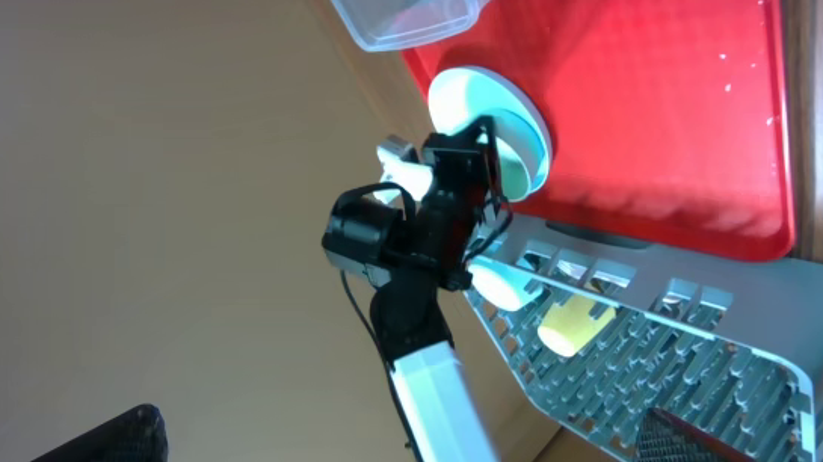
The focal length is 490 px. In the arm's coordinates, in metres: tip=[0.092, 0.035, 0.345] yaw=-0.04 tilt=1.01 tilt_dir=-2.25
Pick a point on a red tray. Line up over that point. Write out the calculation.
Red tray: pixel (641, 56)
Going straight down, the gripper lands: above the picture
Gap right in the picture ≈ -0.061 m
Gap up in the picture ≈ -0.209 m
Picture right, in the arm's axes = (cos(yaw), sin(yaw)) = (cos(-0.04), sin(-0.04)) = (0.999, -0.040)
Picture up, in the arm's axes = (-sin(yaw), cos(yaw)) = (0.040, 0.999)
Move = gap right × picture right + gap up × picture up = -0.061 × (0.999, -0.040) + (-0.209) × (0.040, 0.999) = (-0.069, -0.206) m
Goal = tip + move = (0.092, 0.035) + (-0.069, -0.206) = (0.023, -0.171) m
Length of the move = √((-0.069)² + (-0.206)²) = 0.217 m
Lined up to begin with (within 0.02 m)? 0.217 ≥ 0.02, so no
